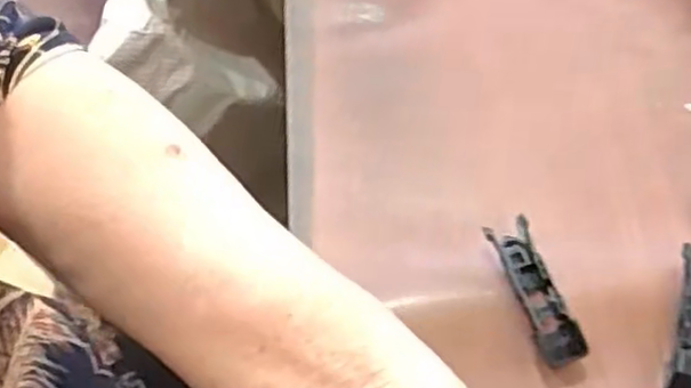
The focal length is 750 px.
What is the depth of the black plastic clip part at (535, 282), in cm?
33.7
